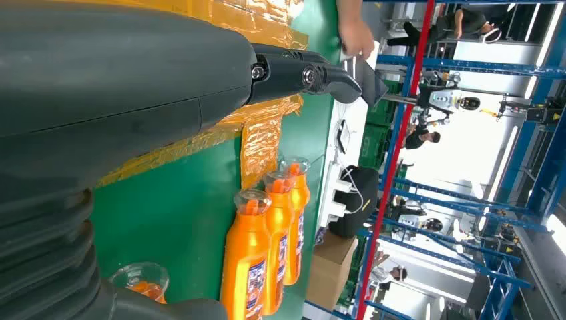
Which is the closer of the two, the surface at [344, 27] or the surface at [127, 277]? The surface at [127, 277] is nearer the lens.
In the actual world, the surface at [344, 27] is how far from the surface at [127, 277]? Around 75.1 cm.
